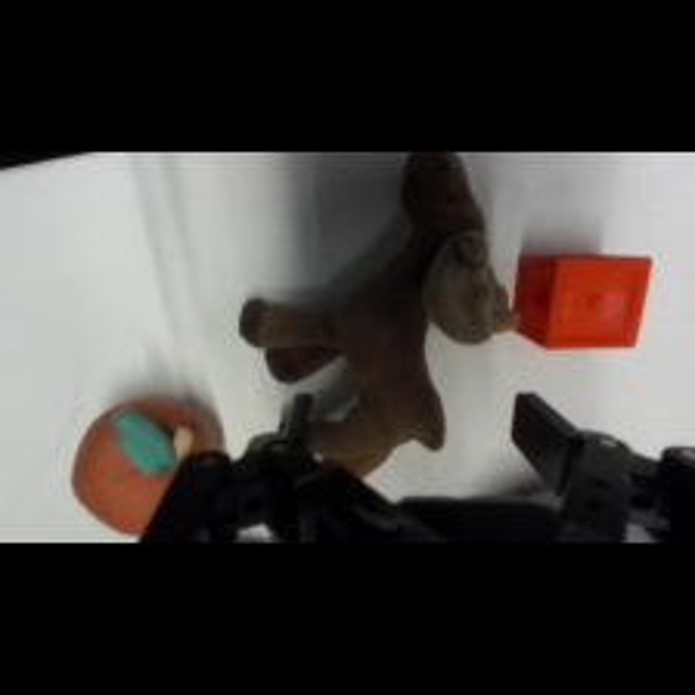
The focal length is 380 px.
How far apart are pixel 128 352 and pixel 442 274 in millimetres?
238

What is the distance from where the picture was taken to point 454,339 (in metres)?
0.215

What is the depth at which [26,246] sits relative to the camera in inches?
10.43

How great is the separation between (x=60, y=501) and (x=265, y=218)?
0.969 feet

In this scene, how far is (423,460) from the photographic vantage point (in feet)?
1.018

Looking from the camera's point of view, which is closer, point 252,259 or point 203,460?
point 203,460

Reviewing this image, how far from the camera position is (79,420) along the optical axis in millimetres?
301

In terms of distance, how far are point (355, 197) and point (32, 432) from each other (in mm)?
316

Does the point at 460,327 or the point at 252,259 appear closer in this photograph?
the point at 460,327

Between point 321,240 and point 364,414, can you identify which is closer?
point 364,414

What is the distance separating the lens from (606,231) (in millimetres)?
263

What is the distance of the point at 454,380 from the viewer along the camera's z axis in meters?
0.292

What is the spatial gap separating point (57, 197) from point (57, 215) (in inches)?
0.48

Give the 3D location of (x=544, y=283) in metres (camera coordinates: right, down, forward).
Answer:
(0.125, -0.044, 0.240)

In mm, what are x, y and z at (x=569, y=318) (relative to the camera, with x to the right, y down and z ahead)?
(138, -21, 234)

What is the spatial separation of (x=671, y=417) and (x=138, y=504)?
1.323 feet

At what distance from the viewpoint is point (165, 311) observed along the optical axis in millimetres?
278

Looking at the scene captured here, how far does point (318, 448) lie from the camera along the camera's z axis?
0.254 metres

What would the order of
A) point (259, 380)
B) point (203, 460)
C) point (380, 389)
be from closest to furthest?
point (203, 460) → point (380, 389) → point (259, 380)

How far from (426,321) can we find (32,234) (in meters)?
0.278

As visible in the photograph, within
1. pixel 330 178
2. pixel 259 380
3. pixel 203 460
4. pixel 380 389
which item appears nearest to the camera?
pixel 203 460

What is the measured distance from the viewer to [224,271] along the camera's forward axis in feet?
0.889

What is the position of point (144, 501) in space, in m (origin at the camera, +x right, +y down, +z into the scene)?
(-0.133, 0.097, 0.244)
